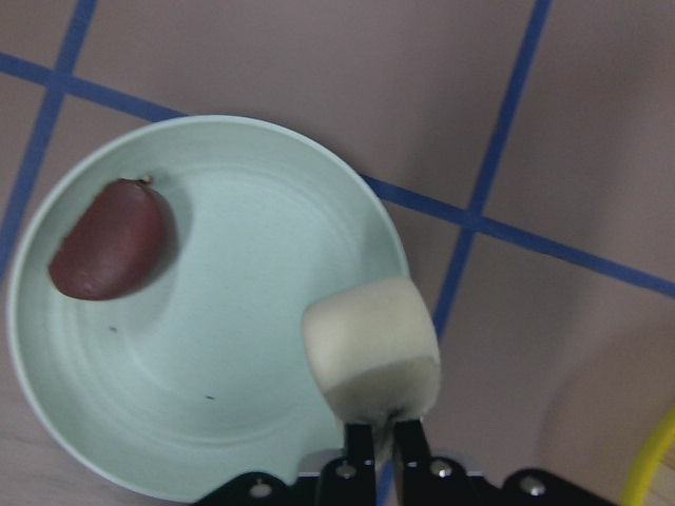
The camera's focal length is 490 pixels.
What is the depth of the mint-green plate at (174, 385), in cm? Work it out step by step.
Actual size ≈ 19.6 cm
Edges: (126, 486), (266, 123)
Size in pixels = √((266 - 126)² + (486 - 123)²) = 389 px
Depth = focal length × actual size / size in pixels = 490 × 19.6 / 389 = 24.7 cm
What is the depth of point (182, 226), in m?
0.26
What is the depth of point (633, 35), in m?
0.30
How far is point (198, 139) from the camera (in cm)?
24.9
